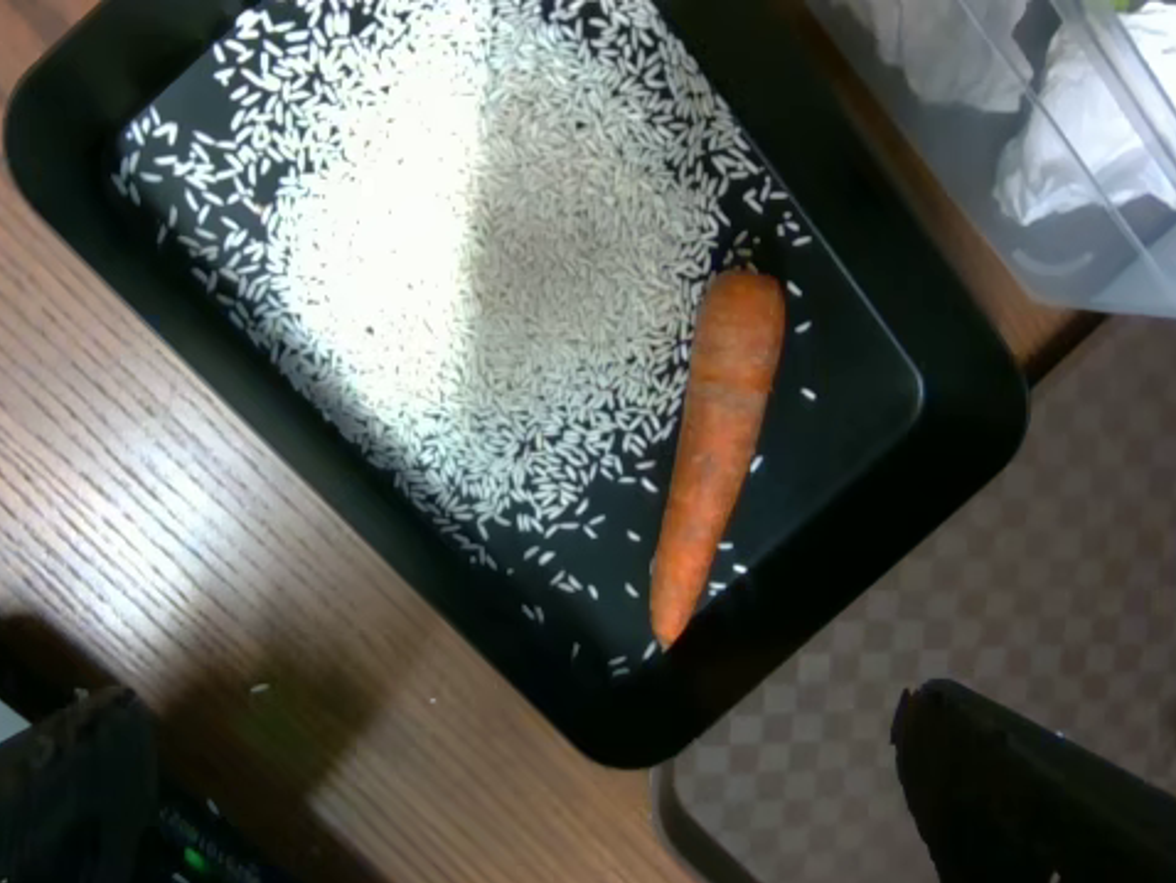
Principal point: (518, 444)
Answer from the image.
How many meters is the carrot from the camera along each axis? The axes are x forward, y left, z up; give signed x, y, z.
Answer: (0.249, -0.069, 0.036)
